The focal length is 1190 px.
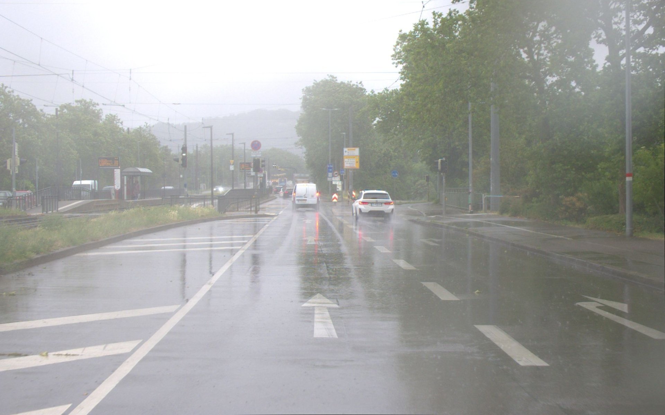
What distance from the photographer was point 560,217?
149 ft

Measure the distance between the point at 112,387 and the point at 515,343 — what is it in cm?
462

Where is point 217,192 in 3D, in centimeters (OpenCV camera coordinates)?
(-566, -55, 5959)

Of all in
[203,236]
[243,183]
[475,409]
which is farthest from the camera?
[243,183]

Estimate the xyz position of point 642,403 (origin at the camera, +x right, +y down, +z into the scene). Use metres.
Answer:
(2.25, 1.43, 8.54)

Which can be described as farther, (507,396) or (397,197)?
(397,197)

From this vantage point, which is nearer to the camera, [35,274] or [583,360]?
[583,360]

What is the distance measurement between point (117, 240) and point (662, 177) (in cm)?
1541

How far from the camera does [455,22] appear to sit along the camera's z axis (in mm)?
45653

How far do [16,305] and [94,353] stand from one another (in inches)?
363

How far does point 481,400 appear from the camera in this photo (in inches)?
344

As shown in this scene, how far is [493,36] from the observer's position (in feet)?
131

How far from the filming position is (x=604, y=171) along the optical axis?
4536 centimetres

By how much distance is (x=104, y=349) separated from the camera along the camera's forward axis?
11.1 meters

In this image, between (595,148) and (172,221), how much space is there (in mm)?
16626

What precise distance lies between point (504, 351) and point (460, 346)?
468mm

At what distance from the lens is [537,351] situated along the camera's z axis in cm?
1141

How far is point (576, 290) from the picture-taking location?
45.9 meters

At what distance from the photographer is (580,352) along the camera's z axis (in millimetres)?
11303

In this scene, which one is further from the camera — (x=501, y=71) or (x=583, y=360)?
(x=501, y=71)

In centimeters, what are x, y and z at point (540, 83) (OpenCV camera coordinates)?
(856, -484, 4828)

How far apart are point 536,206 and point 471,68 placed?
794cm

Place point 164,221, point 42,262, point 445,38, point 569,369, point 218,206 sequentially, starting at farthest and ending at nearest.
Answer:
point 218,206, point 445,38, point 164,221, point 42,262, point 569,369
